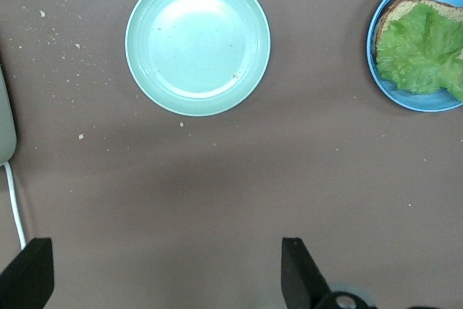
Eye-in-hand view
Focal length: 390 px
**If the gripper moves 780 mm forward, will its fingertips overshoot the blue plate seen at <197, 34>?**
yep

**Please indicate whether the robot's gripper is to the left or right of the blue plate seen at <197, 34> in the image.**
left

